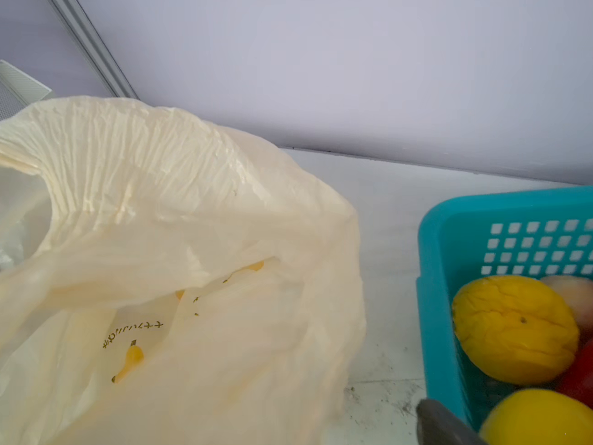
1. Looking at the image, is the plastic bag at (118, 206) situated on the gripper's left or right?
Left.
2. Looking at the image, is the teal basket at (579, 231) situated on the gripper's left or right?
Right.
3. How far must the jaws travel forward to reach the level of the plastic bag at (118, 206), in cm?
About 9.5 cm.
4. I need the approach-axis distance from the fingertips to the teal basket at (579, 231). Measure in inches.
About 4.9 in.
